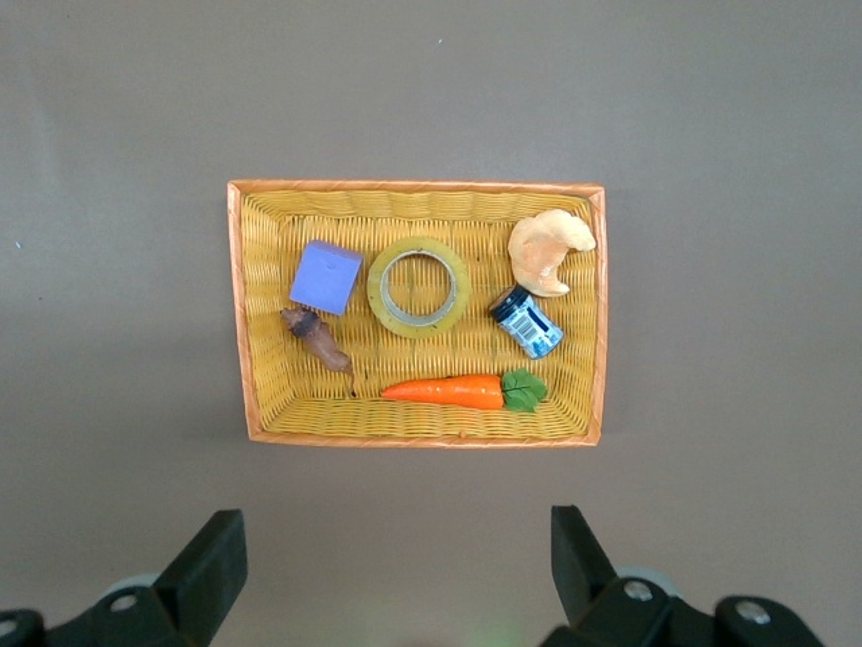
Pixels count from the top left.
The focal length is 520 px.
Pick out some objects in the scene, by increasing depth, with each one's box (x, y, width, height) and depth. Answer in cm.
blue block: [290, 240, 72, 75]; 55.2 cm
blue can: [490, 284, 74, 76]; 57.8 cm
yellow tape roll: [366, 237, 105, 101]; 58.1 cm
orange toy carrot: [381, 369, 166, 43]; 59.8 cm
yellow wicker basket: [228, 179, 379, 269]; 61.9 cm

